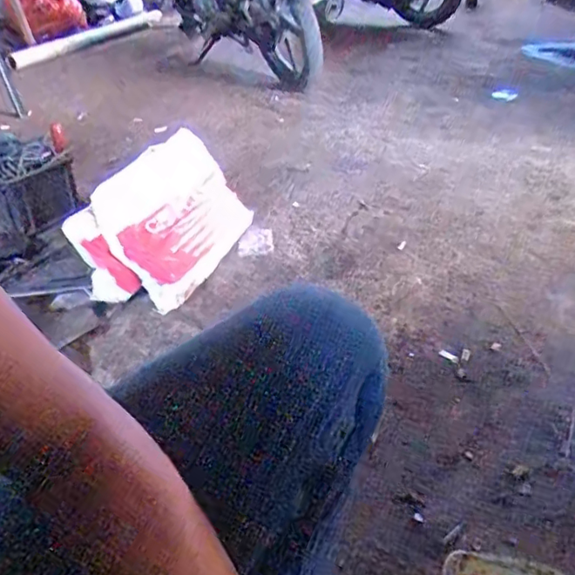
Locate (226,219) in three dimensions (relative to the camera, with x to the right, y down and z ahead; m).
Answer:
(-0.160, -0.178, 1.428)

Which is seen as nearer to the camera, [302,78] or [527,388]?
[527,388]

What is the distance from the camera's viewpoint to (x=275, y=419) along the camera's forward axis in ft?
3.868

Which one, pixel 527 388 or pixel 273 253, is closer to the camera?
pixel 527 388

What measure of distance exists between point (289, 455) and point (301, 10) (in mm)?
1884

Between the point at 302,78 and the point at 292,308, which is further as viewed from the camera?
the point at 302,78

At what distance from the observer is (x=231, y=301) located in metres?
1.279

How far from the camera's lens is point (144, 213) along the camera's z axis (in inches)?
49.65

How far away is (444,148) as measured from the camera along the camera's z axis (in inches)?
79.78

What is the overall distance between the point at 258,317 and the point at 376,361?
0.288 meters

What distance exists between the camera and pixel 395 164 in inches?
72.26

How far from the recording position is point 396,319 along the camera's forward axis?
3.969ft

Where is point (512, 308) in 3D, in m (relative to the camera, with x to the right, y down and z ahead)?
(0.485, 0.046, 1.179)

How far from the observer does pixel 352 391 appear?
114.5 centimetres

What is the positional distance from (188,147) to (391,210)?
1.966 feet

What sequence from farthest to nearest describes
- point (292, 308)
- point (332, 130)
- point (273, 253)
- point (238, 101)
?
point (238, 101), point (332, 130), point (273, 253), point (292, 308)

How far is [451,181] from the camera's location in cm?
176.6

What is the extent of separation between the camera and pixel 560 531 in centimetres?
76.8

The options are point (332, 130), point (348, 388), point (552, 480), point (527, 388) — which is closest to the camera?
point (552, 480)

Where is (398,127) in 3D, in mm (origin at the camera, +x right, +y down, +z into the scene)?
(392, -564, 1931)

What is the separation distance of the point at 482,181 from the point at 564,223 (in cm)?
31.0

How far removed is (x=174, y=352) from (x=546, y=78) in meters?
1.975

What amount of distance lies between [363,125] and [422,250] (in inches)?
36.73
